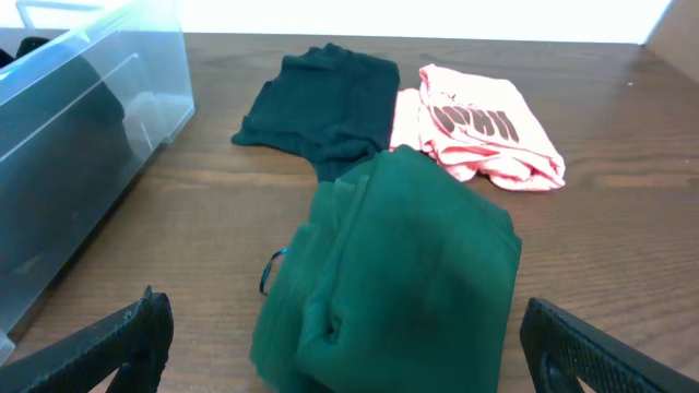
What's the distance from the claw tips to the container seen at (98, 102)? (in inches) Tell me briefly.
Around 9.9 in, I'd say.
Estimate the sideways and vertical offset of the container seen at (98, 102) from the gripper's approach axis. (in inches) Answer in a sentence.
The alignment correction needed for the container seen at (98, 102) in the gripper frame is 6.9 in to the left and 1.1 in up.
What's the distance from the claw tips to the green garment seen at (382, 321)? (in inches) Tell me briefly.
Around 3.2 in, I'd say.
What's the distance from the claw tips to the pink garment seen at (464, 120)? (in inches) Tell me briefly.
Around 10.7 in, I'd say.
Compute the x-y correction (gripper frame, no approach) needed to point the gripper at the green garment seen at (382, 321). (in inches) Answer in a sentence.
It's 0.7 in to the right and 2.1 in down in the gripper's frame.
